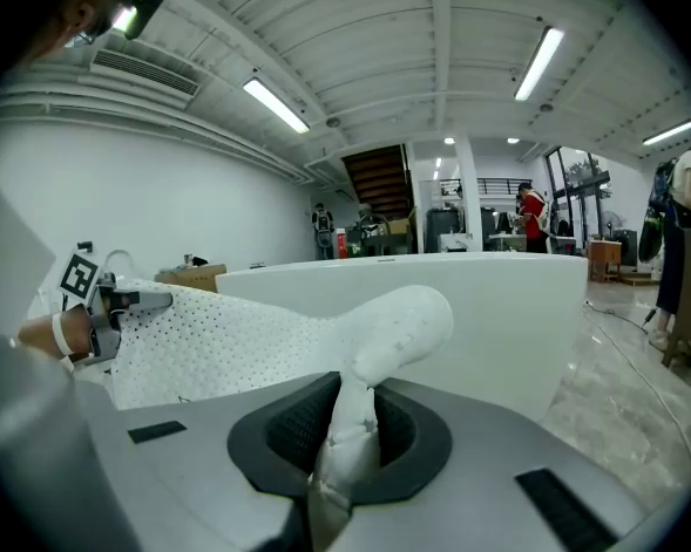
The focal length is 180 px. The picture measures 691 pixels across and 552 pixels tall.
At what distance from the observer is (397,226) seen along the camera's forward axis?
9.236ft

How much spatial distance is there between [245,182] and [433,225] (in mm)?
3362

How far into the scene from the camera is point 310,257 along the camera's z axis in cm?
452.8

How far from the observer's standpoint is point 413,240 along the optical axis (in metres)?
2.951

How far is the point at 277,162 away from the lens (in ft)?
9.553

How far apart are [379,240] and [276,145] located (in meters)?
2.673

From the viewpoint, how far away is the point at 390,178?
372.6 centimetres

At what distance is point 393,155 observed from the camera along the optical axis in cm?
322.8

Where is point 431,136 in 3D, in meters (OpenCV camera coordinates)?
(1.459, -2.439, 2.454)

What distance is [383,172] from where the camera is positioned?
11.764 feet

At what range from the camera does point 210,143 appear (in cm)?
189.2

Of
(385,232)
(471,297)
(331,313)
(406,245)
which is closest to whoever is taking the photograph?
(471,297)

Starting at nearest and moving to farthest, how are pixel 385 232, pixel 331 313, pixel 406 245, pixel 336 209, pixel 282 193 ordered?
pixel 331 313 < pixel 406 245 < pixel 385 232 < pixel 282 193 < pixel 336 209

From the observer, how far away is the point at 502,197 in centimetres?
594.4

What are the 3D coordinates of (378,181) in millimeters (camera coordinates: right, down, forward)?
(751, -2217, 3832)

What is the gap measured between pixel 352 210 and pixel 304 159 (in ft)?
5.905

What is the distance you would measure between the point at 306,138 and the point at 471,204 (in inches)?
120.14

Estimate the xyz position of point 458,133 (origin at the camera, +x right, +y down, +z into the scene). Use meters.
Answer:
(1.893, -2.471, 2.253)

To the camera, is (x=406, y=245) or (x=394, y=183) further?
(x=394, y=183)

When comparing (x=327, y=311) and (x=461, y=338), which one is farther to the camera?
(x=327, y=311)

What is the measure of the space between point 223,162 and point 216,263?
1653 mm

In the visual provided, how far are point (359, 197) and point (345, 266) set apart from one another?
4327mm

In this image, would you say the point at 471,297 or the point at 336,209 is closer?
the point at 471,297
